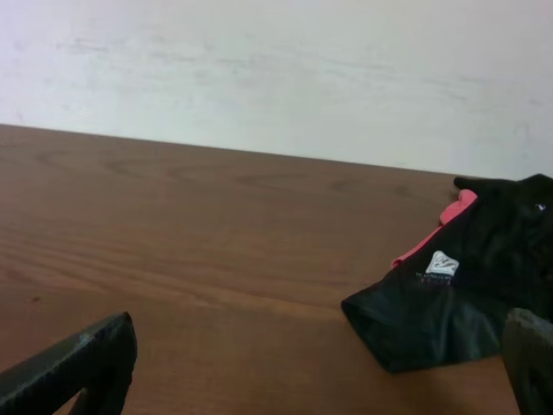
Depth estimate for the shirt at (527, 277), please. In inches, please. Round it. Reply in plain English.
Answer:
Roughly 14 inches from the viewpoint.
Side offset from my fingertips to the shirt at (527, 277), in inches? Round it. Reply in plain English.
Answer:
About 8 inches to the right, I think.
